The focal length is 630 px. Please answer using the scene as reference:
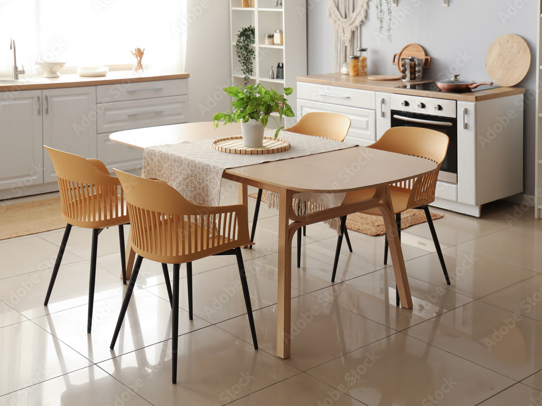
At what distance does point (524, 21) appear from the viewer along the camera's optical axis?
441cm

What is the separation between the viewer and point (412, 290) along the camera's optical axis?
3327mm

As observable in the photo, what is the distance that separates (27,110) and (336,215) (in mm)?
3157

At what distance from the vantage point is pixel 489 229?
14.0ft

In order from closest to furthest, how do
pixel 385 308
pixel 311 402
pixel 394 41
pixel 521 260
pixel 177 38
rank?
pixel 311 402 → pixel 385 308 → pixel 521 260 → pixel 394 41 → pixel 177 38

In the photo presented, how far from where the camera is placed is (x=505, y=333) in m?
2.82

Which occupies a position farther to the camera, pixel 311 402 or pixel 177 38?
pixel 177 38

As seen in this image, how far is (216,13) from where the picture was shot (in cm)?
653

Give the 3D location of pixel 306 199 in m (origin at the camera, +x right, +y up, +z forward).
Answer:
(0.18, 0.02, 3.15)

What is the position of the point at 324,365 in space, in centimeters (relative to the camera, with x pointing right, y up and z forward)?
(22, -67, 259)

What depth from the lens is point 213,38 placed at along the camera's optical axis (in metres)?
6.57

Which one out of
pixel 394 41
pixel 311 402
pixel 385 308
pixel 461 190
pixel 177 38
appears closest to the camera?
pixel 311 402

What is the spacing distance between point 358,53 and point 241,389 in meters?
3.96

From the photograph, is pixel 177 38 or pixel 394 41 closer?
pixel 394 41

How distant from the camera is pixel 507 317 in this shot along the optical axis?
2982 millimetres

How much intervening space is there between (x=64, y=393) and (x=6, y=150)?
304 centimetres

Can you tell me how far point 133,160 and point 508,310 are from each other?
145 inches

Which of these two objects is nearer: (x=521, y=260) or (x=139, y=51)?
(x=521, y=260)

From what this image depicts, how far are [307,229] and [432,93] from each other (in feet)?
4.25

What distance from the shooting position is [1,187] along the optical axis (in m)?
4.96

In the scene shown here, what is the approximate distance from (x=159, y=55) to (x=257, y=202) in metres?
2.87

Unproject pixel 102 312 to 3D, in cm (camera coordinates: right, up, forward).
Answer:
(-82, -54, 309)

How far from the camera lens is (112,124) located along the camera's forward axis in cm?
548
